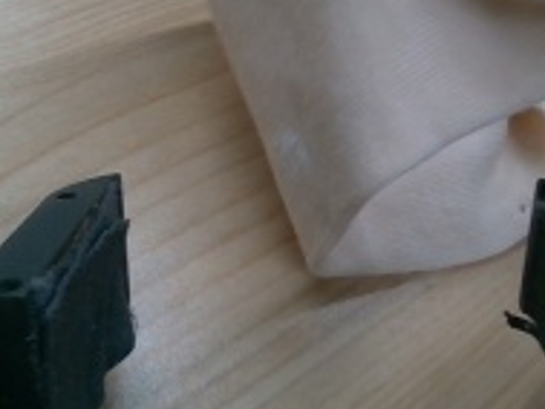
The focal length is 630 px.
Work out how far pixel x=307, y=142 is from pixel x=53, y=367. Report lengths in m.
~0.07 m.
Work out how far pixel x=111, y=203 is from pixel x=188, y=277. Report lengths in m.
~0.03 m.
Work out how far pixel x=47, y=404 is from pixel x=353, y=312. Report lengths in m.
~0.07 m.
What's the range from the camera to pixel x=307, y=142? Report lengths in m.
~0.12 m.
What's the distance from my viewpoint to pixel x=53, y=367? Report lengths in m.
~0.07 m.
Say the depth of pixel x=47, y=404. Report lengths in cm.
~6 cm.
